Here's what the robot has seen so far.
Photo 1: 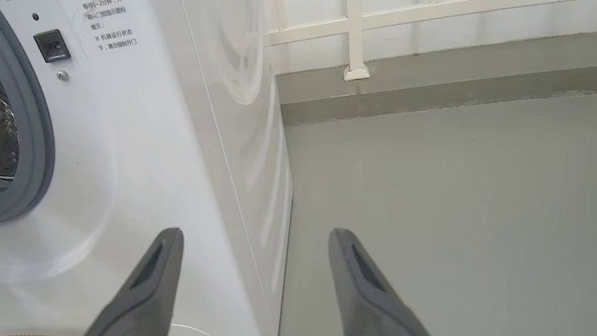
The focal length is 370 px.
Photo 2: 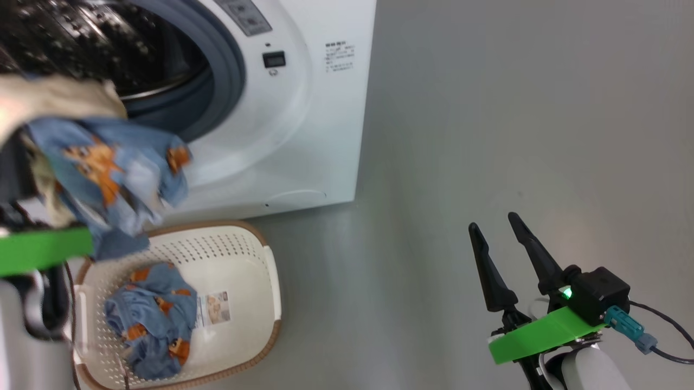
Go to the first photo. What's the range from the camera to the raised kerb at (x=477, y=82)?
Its depth is about 94.7 cm.
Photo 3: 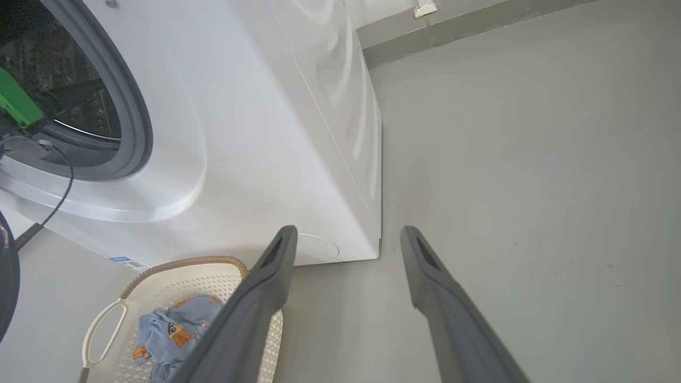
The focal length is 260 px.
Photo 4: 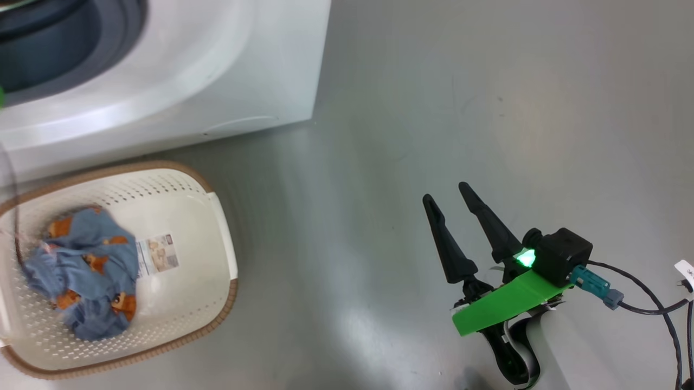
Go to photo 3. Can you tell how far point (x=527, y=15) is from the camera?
It's roughly 69.7 cm from the lens.
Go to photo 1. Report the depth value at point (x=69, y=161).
The depth is 31.3 cm.
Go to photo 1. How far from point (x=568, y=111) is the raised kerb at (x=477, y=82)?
Roughly 19.5 cm.
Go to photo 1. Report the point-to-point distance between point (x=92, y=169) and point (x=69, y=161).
It comes to 2.4 cm.
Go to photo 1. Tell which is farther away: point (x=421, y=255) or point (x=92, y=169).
Farther: point (x=421, y=255)
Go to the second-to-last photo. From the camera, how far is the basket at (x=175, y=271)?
Roughly 45.4 cm.
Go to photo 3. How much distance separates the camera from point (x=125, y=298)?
It's 43.7 cm away.
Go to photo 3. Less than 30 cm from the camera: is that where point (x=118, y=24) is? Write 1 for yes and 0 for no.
1
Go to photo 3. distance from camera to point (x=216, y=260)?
I'd say 40.8 cm.
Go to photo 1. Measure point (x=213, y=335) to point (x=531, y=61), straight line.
Just about 97.4 cm.
